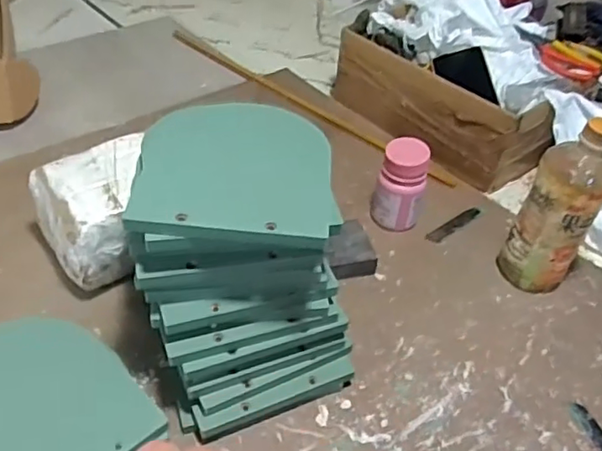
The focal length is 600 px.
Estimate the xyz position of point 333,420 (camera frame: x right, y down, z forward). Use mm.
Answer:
(30, 176, 540)

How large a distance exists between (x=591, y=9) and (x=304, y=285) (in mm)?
1188

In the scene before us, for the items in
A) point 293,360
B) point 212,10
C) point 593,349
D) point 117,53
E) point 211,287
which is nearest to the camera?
point 211,287

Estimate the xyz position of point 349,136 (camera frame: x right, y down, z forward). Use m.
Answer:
(0.074, -0.136, 0.911)

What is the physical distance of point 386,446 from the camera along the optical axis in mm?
526

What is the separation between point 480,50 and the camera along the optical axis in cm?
91.9

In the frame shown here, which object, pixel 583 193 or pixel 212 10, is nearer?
pixel 583 193

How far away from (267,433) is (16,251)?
349mm

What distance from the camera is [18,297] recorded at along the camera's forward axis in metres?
0.62

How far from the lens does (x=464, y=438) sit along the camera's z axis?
0.54 metres

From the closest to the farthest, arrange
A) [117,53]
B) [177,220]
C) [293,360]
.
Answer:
[177,220] → [293,360] → [117,53]

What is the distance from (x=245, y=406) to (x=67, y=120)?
22.49 inches

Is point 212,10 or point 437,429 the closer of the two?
point 437,429

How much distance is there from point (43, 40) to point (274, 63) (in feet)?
1.36

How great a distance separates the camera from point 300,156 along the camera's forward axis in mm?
495

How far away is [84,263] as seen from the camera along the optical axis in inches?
22.92

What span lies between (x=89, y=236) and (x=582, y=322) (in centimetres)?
52.8

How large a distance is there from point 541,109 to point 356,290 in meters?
0.38

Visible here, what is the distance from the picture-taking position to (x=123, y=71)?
0.98m

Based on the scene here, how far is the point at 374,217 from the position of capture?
752 millimetres

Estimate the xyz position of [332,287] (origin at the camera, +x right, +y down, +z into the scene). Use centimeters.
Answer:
(2.7, 5.3, 51.0)

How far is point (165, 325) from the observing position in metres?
0.48

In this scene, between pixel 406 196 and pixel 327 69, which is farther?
pixel 327 69
